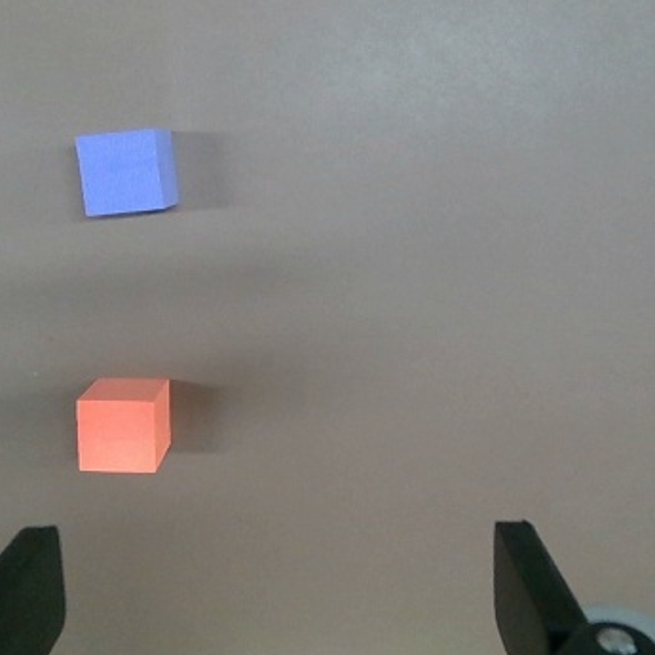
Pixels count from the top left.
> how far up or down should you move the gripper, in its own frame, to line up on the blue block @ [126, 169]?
0.088 m up.
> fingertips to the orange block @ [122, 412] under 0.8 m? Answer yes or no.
Yes.
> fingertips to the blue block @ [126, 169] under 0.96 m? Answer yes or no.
Yes.
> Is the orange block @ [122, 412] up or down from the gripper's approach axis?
Down.
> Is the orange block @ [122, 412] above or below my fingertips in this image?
Above.
